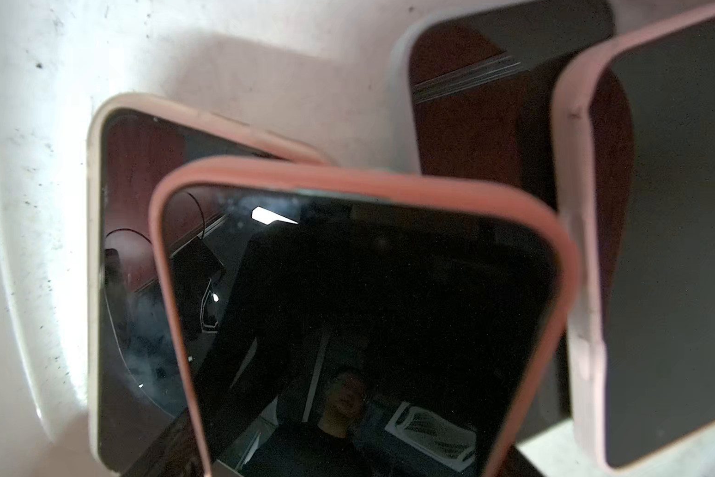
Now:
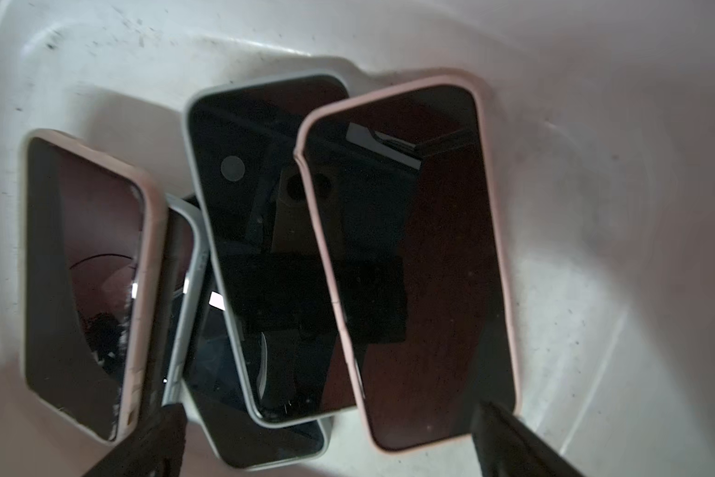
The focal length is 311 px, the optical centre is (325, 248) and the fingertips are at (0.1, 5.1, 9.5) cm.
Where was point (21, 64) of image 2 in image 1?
out of view
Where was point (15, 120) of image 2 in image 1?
[36, 85]
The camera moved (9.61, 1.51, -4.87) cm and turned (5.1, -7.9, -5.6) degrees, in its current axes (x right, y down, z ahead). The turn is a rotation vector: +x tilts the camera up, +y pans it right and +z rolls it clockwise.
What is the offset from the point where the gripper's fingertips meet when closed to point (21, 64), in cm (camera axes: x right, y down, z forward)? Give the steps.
Same point in image 1: out of view, so can't triangulate
Depth by eye: about 17.1 cm
Right of the camera: about -16.8 cm
Down from the camera: about -9.5 cm
From the fingertips = (right, down, depth) - fingertips = (-16.8, -9.5, 17.1) - (0.1, 5.1, 9.5) = (-16.9, -14.6, 7.6) cm
If I closed now, would that point be between the fingertips? no
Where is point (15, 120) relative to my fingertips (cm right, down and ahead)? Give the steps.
Same point in image 1: (36, 85)
Lens distortion: small
With the camera's turn undone = (36, 85) rotated by (-5.1, 7.9, 5.6) degrees = (130, 112)
Shift in x = 130 - 15 = 115 px
Pixels from centre = 130 - 325 = -195 px
Depth = (focal length * move right - pixels from centre * move ahead) / shift = (311 * 9.61 - (-195) * (-4.87)) / 115 = (2988.71 - 949.65) / 115 = 2039.06 / 115 = 17.7 cm
Right of the camera: about -17.7 cm
Down from the camera: about -6.8 cm
From the fingertips = (right, down, depth) - fingertips = (-17.7, -6.8, 17.7) - (0.1, 5.1, 9.5) = (-17.8, -11.9, 8.2) cm
If I closed now, would that point be between the fingertips? no
